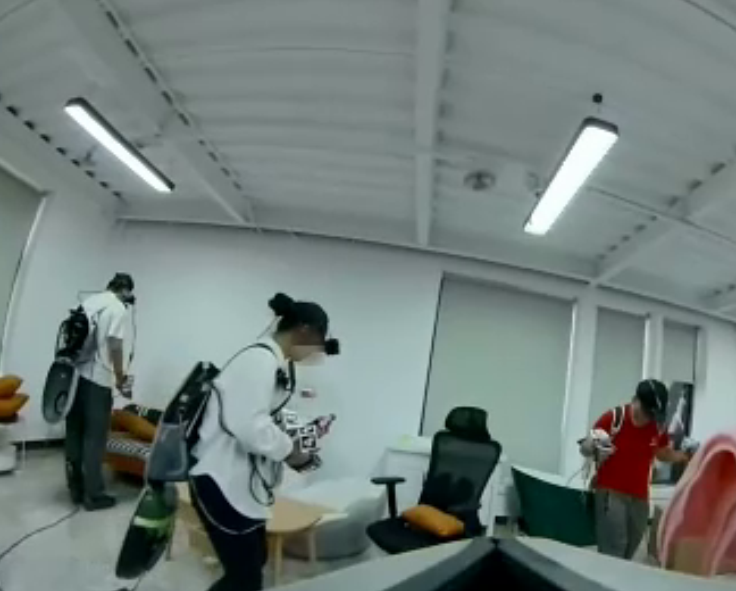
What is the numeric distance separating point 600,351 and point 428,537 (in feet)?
9.448

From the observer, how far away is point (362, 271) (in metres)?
3.709

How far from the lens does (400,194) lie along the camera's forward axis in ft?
10.016

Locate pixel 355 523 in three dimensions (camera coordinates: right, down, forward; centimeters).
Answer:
(-17.6, 151.4, 207.2)

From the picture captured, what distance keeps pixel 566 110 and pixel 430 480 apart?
2.418m

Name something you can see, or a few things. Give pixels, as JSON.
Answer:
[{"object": "pink cloth", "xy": [723, 498]}]

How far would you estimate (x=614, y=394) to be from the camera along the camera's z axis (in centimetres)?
296.8

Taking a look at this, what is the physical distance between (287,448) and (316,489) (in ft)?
5.920

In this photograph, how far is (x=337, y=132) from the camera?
8.146 feet

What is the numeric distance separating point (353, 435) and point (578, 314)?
271.8cm

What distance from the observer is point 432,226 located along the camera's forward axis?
11.466 ft

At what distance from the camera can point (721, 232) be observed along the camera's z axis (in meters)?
1.882

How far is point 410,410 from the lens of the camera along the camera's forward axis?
322.3 centimetres

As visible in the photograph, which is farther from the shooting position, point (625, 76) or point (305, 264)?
point (305, 264)

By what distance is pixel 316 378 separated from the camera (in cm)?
322.6

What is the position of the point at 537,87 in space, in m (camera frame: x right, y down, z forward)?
(0.818, -1.183, 1.638)

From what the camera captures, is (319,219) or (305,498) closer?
(305,498)

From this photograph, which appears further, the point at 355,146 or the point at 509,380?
the point at 509,380
